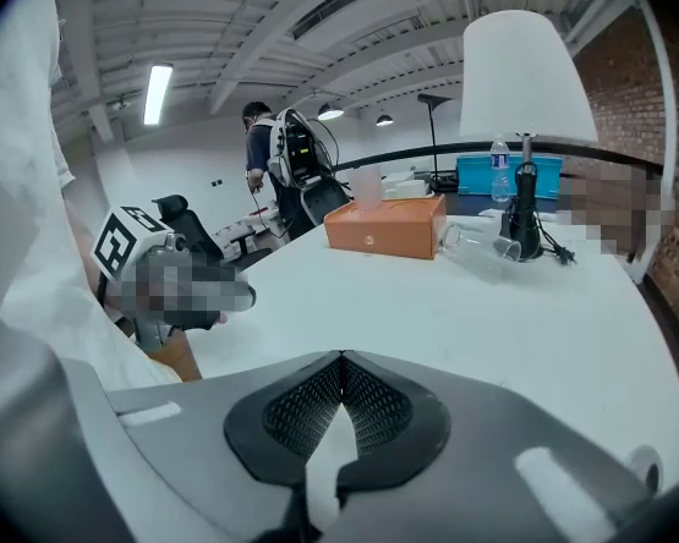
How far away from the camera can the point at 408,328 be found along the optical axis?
20.7 centimetres

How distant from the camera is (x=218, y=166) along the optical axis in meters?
2.883

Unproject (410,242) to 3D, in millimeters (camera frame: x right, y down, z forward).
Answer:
(127, -51, 315)

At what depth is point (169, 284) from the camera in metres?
0.146

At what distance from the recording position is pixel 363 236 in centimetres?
37.2

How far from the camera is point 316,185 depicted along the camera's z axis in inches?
40.02

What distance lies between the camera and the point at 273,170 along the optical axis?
0.941 m

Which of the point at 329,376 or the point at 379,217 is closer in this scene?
the point at 329,376

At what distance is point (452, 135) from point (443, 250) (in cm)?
565.8

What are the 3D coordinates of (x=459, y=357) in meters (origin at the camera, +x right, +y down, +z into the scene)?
(0.118, 0.087, 0.157)

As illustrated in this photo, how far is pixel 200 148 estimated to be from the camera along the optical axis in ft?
8.286

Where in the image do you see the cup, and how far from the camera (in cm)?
[368, 188], 37.2 cm

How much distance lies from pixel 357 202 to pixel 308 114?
511.0cm

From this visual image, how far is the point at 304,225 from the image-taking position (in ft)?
3.660

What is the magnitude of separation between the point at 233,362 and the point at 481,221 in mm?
578

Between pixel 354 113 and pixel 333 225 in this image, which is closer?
pixel 333 225

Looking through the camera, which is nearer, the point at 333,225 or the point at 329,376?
the point at 329,376

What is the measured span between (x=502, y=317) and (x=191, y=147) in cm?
429.1
